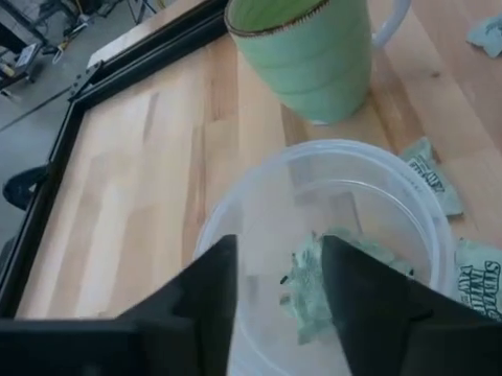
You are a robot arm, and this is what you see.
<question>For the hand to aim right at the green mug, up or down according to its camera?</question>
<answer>Up.</answer>
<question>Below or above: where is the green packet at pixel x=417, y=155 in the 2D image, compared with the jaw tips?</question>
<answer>Above.</answer>
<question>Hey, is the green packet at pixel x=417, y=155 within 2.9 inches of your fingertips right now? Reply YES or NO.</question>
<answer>NO.</answer>
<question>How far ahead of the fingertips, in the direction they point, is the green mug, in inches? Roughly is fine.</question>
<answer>5 inches.</answer>
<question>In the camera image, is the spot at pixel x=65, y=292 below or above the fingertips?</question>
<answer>Below.</answer>
